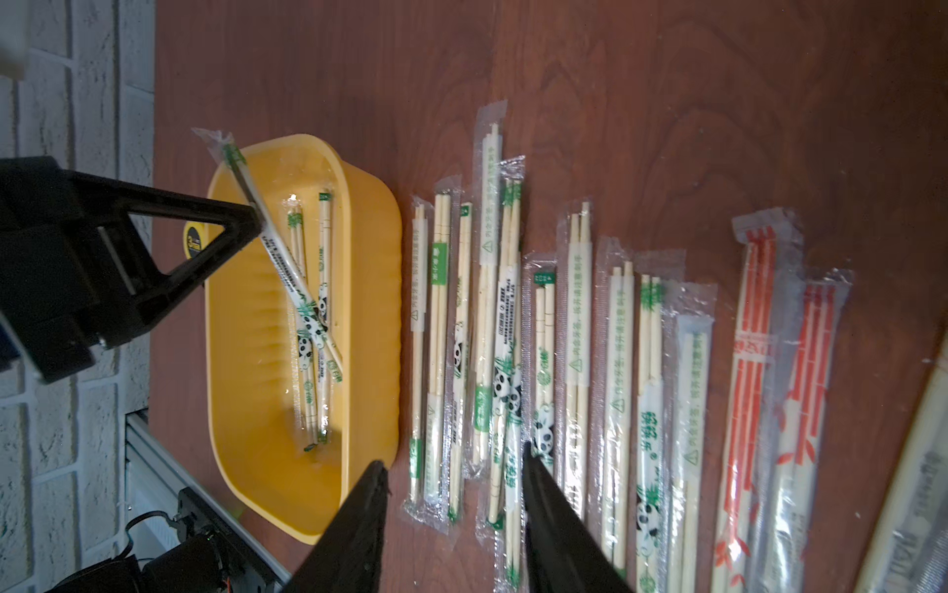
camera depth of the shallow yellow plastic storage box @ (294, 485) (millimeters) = 260
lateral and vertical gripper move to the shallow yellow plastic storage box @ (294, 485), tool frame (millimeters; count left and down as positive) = [132, 153]
